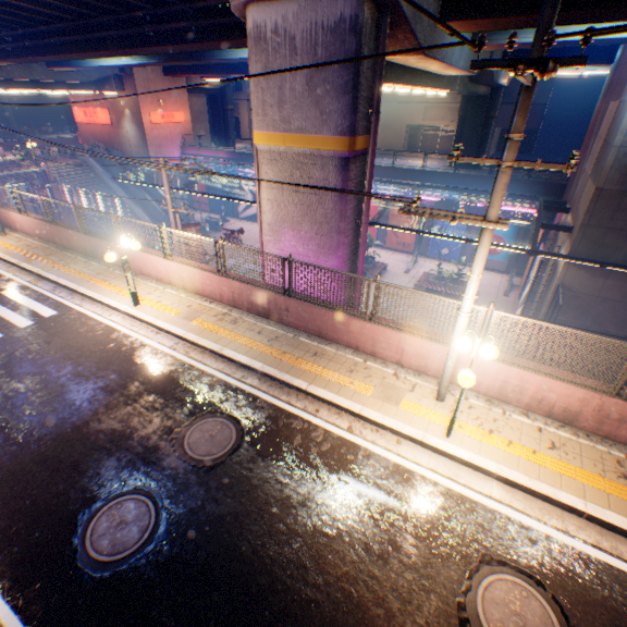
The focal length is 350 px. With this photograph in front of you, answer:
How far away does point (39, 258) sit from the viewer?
571 inches

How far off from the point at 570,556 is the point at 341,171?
9040 millimetres

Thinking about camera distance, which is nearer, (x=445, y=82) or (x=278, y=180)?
(x=278, y=180)

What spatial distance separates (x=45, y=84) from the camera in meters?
28.5

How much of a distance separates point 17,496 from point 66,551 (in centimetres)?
162

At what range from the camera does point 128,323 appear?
426 inches

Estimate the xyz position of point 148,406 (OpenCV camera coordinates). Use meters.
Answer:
(-3.81, 2.14, 7.98)

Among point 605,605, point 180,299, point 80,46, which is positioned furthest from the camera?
point 80,46

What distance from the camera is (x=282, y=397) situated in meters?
8.31

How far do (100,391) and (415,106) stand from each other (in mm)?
49108

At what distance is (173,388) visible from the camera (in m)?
8.51

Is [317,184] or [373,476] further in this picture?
[317,184]

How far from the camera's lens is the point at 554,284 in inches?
648

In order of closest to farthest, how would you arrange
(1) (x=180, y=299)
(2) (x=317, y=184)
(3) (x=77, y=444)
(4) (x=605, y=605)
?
(4) (x=605, y=605)
(3) (x=77, y=444)
(2) (x=317, y=184)
(1) (x=180, y=299)

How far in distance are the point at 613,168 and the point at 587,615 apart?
49.9 feet

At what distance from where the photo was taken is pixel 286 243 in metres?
11.2

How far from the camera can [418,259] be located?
30805 millimetres

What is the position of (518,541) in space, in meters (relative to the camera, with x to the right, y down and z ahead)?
(3.31, 3.68, 5.78)

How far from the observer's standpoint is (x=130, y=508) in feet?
19.7

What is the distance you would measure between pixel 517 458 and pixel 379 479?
272cm

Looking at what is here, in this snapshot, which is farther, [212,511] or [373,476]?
[373,476]

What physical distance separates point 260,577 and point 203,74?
40.1m

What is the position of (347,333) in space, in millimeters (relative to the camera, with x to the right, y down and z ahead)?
(909, 532, 9433)
